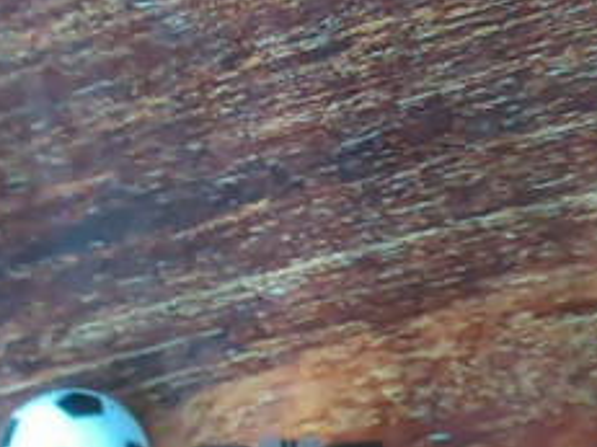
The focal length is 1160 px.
From where the picture was taken, the surface at (264, 272) is about 28.8 cm away.
From the look of it, the surface at (21, 45) is 29.0 cm from the camera.
The distance from the camera to the surface at (422, 290) is 28.4 cm.
Along the camera's viewing axis, the surface at (515, 357) is 28.3 cm out.
The camera sees the surface at (396, 189) at a depth of 28.3 cm.
Straight-line distance, the surface at (6, 6) to the surface at (396, 189): 10.7 cm.
The surface at (6, 6) is at a depth of 28.9 cm.
